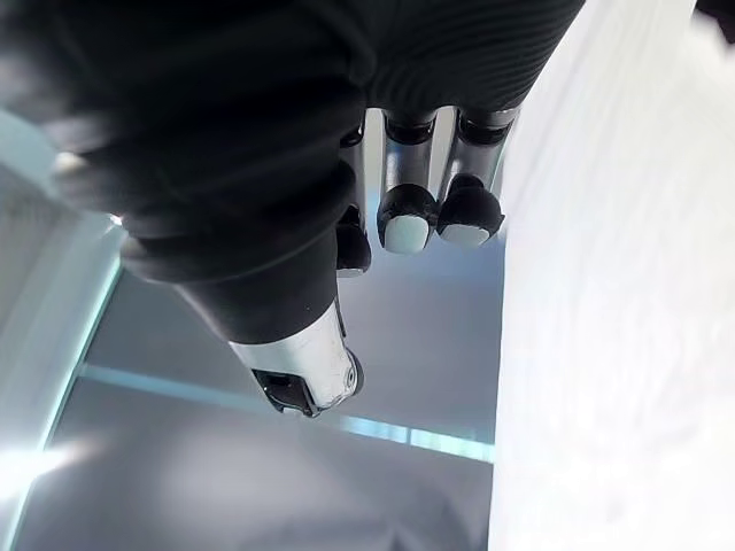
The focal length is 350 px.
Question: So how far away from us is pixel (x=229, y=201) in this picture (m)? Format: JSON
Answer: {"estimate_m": 0.050}

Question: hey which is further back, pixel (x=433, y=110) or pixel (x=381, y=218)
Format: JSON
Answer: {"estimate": "pixel (x=381, y=218)"}

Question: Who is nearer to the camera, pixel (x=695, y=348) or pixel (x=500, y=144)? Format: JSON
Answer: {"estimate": "pixel (x=500, y=144)"}

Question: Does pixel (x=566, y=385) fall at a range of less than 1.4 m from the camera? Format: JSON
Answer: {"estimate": true}

